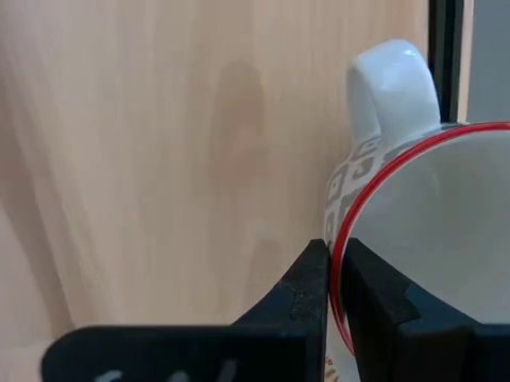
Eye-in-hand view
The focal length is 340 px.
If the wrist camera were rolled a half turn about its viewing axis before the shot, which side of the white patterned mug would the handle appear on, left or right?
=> Right.
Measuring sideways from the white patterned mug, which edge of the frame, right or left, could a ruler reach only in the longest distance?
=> Left.
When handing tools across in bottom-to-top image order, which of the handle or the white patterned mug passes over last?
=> The handle.
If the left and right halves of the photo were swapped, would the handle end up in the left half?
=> Yes.
